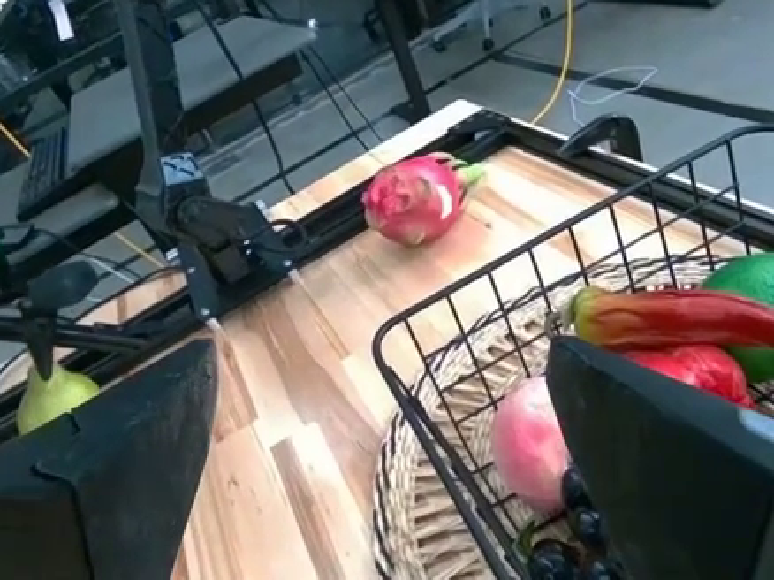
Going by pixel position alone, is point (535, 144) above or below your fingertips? Point (535, 144) appears above the fingertips in the image.
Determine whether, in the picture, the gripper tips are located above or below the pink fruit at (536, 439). The gripper tips appear above the pink fruit at (536, 439) in the picture.
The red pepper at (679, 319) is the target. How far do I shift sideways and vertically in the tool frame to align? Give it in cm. To center the red pepper at (679, 319) on the tool axis, the gripper moves 18.1 cm right and 8.7 cm down.
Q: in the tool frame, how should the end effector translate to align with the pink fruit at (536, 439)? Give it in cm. The offset is 10.0 cm right and 14.9 cm down.
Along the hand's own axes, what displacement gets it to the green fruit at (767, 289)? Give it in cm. Using the gripper's own axes, the move from the fingertips to the green fruit at (767, 289) is 23.9 cm right, 7.5 cm down and 20.5 cm forward.
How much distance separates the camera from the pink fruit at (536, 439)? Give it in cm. 31.7 cm from the camera.
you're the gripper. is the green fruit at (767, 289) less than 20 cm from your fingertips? no
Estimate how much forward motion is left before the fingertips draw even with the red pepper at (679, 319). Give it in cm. 19.0 cm more.
